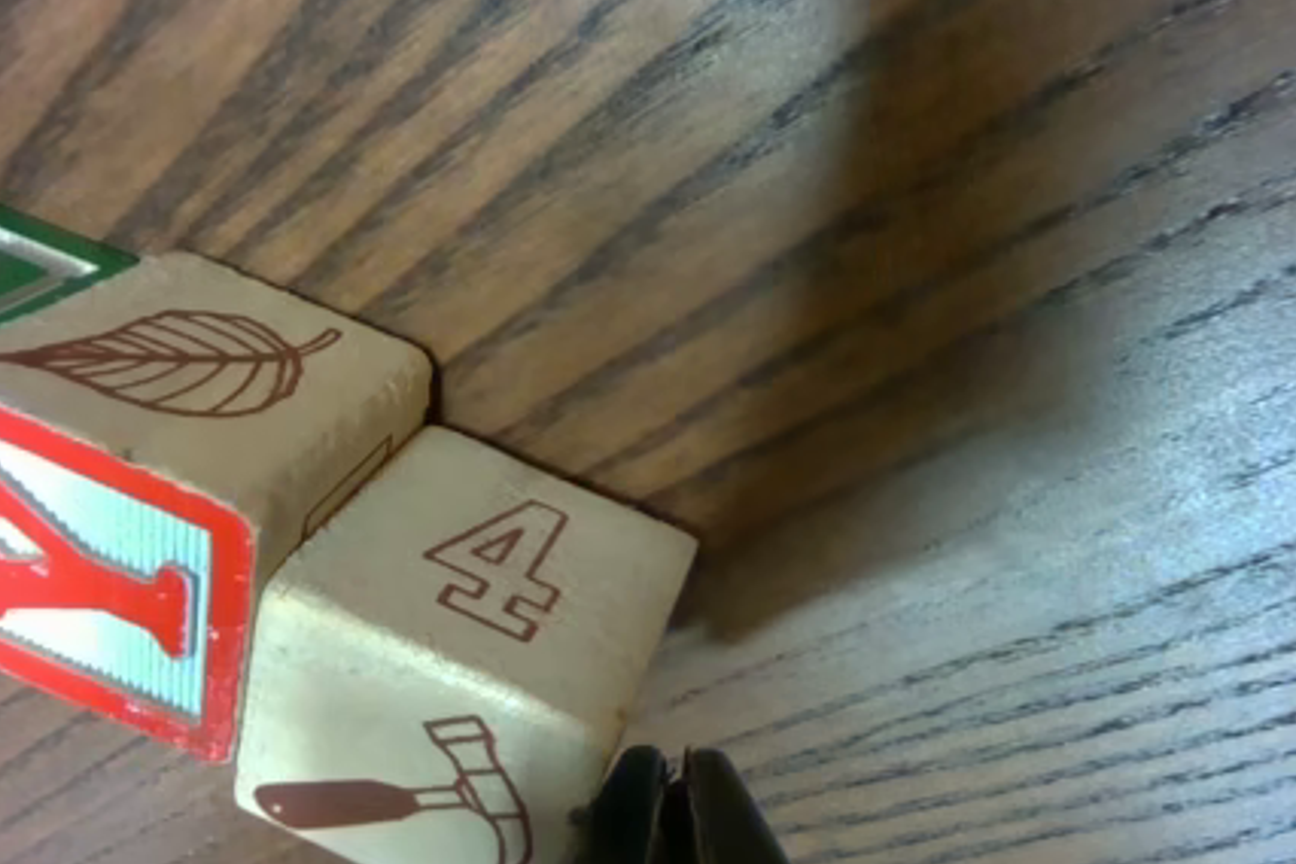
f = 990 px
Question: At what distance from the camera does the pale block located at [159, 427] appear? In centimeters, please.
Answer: 7.5 cm

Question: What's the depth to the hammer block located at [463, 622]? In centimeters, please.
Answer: 8.0 cm

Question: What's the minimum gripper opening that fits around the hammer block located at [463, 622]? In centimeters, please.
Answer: 2.9 cm

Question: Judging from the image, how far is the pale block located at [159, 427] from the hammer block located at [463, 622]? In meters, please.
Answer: 0.028 m

